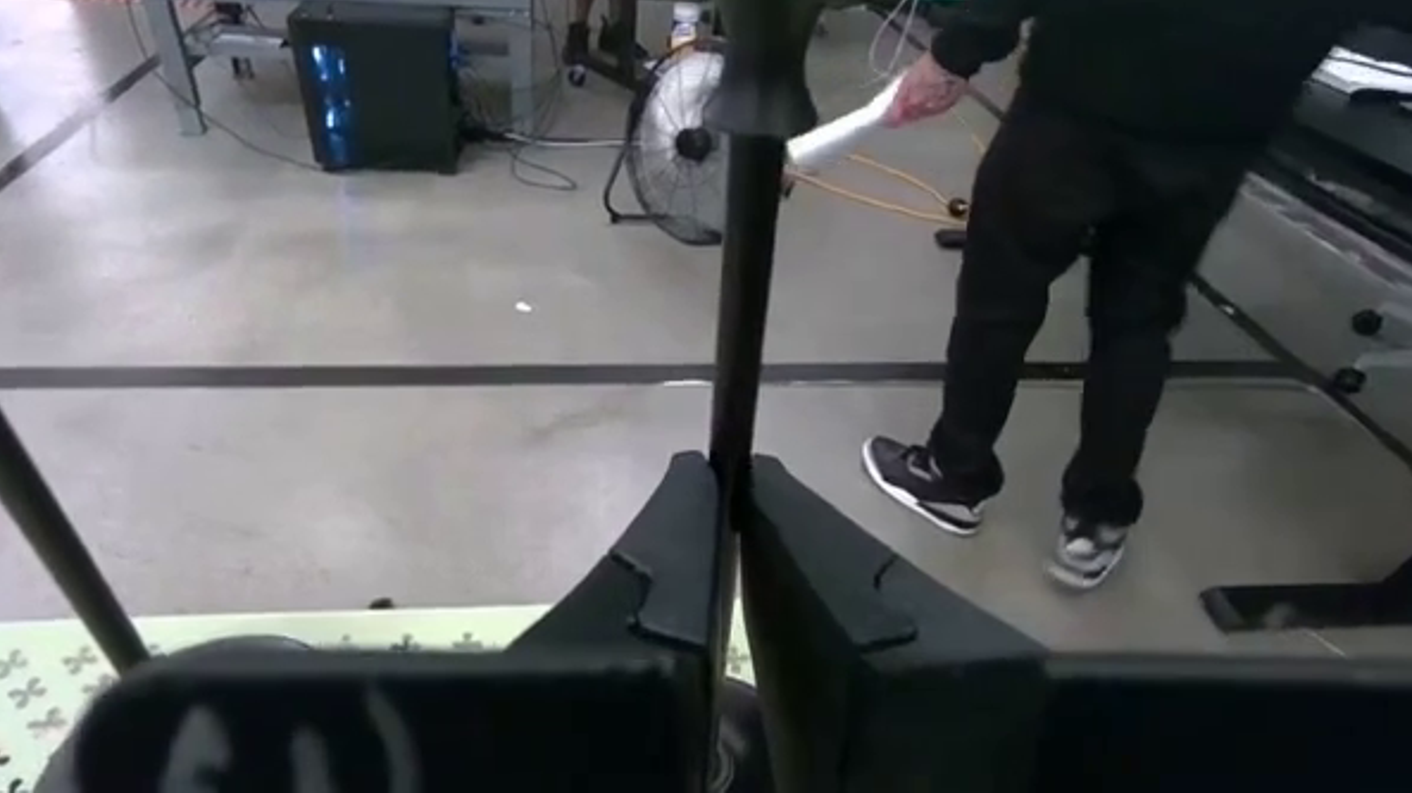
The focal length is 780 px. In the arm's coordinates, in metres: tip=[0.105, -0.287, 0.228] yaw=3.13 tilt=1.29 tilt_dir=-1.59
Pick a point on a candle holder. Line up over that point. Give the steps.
Candle holder: at (732, 294)
Going straight down, the gripper lands at: (735, 490)
Offset right in the image ≈ -0.004 m
Offset up in the image ≈ 0.000 m
Image right, in the arm's axes = (cos(yaw), sin(yaw)) = (cos(3.13), sin(3.13)) = (-1.000, 0.012)
Image up, in the arm's axes = (-sin(yaw), cos(yaw)) = (-0.012, -1.000)
Move = offset right × image right + offset up × image up = -0.004 × (-1.000, 0.012) + 0.000 × (-0.012, -1.000) = (0.004, 0.000) m
Goal = tip + move = (0.105, -0.287) + (0.004, 0.000) = (0.109, -0.287) m
Distance to move = √(0.004² + 0.000²) = 0.004 m
Lined up before moving (within 0.02 m)? 0.004 < 0.02, so yes
